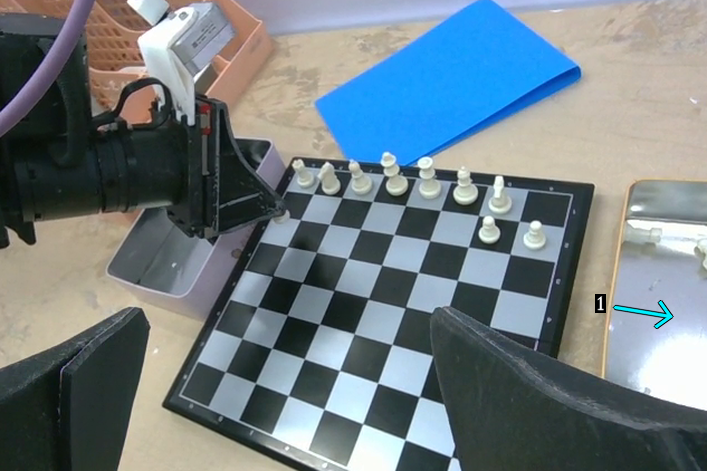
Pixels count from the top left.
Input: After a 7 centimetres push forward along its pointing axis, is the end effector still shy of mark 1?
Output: yes
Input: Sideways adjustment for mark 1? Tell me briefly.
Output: Close to 25.6 centimetres right.
